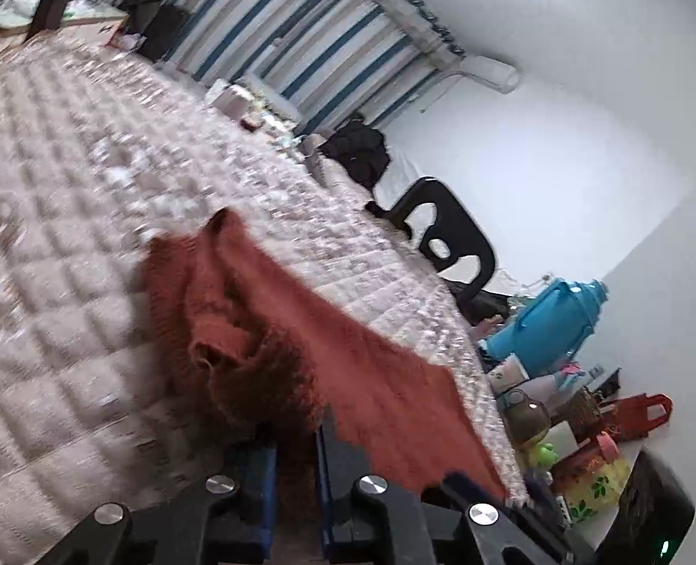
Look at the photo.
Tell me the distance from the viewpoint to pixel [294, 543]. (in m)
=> 0.142 m
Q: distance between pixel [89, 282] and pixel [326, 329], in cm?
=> 15.8 cm
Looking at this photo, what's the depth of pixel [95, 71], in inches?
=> 11.4 in
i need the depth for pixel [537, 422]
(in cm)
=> 65.0 cm
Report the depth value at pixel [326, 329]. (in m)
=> 0.252 m
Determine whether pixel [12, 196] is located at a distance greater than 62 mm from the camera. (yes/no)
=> yes
